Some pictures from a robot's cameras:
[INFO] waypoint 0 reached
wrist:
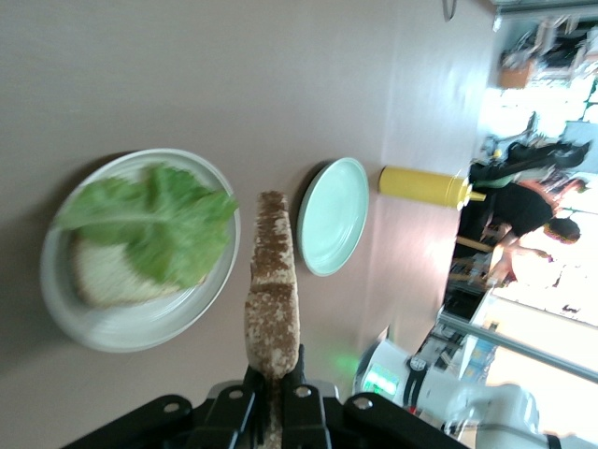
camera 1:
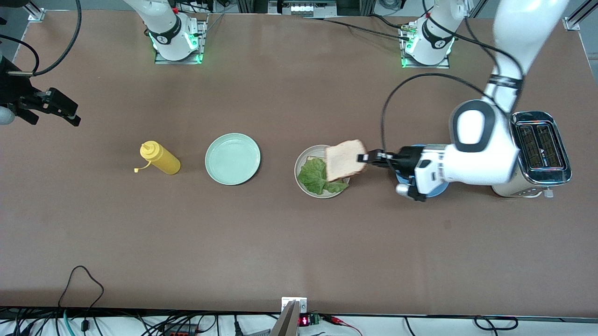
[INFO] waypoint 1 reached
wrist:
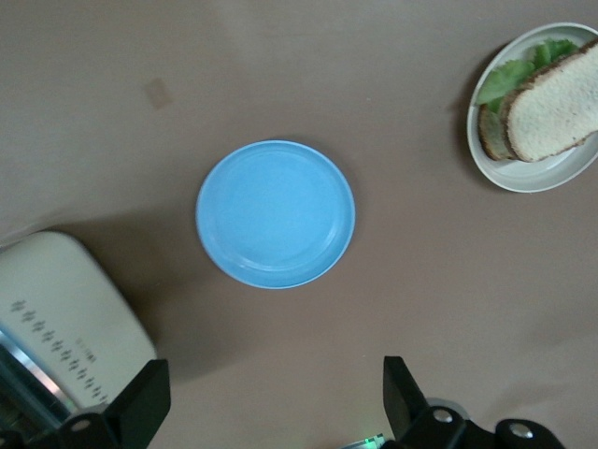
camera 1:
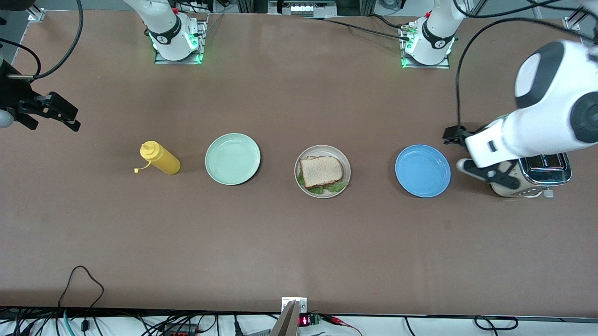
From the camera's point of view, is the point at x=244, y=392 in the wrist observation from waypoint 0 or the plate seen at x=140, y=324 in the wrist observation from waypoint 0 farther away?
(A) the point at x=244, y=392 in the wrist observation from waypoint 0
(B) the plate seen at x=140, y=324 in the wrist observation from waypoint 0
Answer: (B)
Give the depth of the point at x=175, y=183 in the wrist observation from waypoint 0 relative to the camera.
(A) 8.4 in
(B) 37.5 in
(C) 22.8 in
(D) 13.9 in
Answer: (D)
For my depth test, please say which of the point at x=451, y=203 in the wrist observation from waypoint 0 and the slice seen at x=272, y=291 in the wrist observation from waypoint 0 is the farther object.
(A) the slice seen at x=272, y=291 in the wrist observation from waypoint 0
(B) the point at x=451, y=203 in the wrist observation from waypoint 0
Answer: (B)
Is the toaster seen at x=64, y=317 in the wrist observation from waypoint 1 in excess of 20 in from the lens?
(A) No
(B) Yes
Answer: (A)
